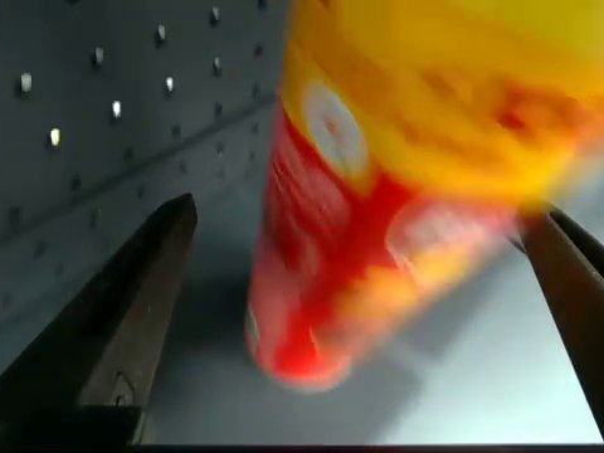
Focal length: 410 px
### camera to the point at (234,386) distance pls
roughly 19.1 centimetres

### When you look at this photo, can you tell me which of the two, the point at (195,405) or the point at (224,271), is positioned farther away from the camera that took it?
the point at (224,271)

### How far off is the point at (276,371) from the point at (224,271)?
roughly 5.9 centimetres

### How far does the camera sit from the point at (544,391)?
roughly 21.5 centimetres

